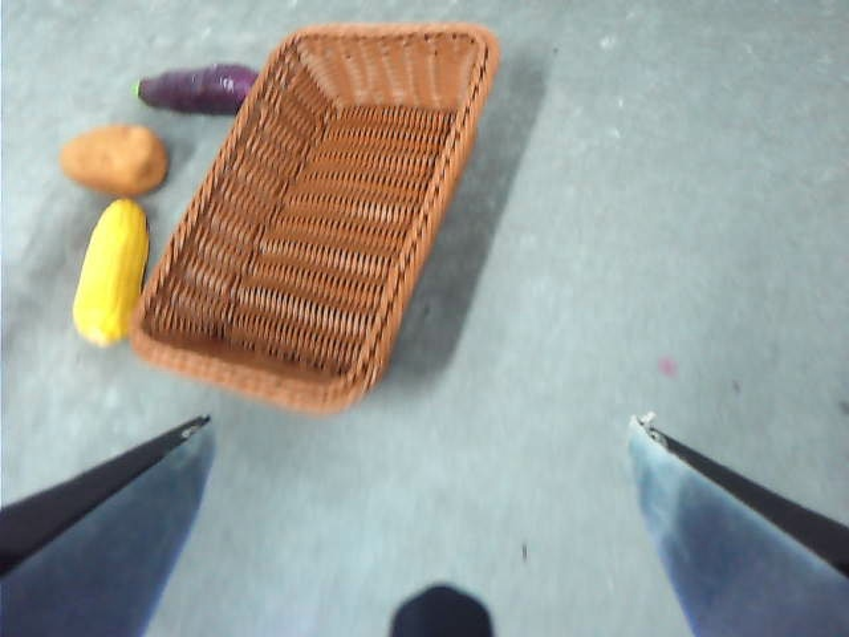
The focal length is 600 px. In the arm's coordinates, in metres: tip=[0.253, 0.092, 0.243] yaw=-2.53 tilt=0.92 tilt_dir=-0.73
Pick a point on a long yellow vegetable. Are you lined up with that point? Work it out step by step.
Long yellow vegetable: at (116, 255)
Going straight down, the gripper lands at: (551, 564)
Error right in the picture: about -0.320 m
Error up in the picture: about 0.232 m
Picture right, in the arm's axes = (cos(yaw), sin(yaw)) = (cos(-2.53), sin(-2.53)) = (-0.819, -0.574)
Picture up, in the arm's axes = (-sin(yaw), cos(yaw)) = (0.574, -0.819)
Move = error right * picture right + error up * picture up = -0.320 * (-0.819, -0.574) + 0.232 * (0.574, -0.819) = (0.395, -0.006) m
New position = tip + move = (0.253, 0.092) + (0.395, -0.006) = (0.648, 0.086) m
Distance to move = sqrt(0.395^2 + (-0.006)^2) = 0.395 m
Lined up (within 0.02 m)? 0.395 >= 0.02, so no
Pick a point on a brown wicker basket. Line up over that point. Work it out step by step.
Brown wicker basket: at (279, 291)
Going straight down, the gripper lands at: (551, 564)
Error right in the picture: about -0.185 m
Error up in the picture: about 0.193 m
Picture right, in the arm's axes = (cos(yaw), sin(yaw)) = (cos(-2.53), sin(-2.53)) = (-0.819, -0.574)
Picture up, in the arm's axes = (-sin(yaw), cos(yaw)) = (0.574, -0.819)
Move = error right * picture right + error up * picture up = -0.185 * (-0.819, -0.574) + 0.193 * (0.574, -0.819) = (0.262, -0.052) m
New position = tip + move = (0.253, 0.092) + (0.262, -0.052) = (0.515, 0.040) m
Distance to move = sqrt(0.262^2 + (-0.052)^2) = 0.267 m
Lined up to begin with (within 0.02 m)? 0.267 >= 0.02, so no
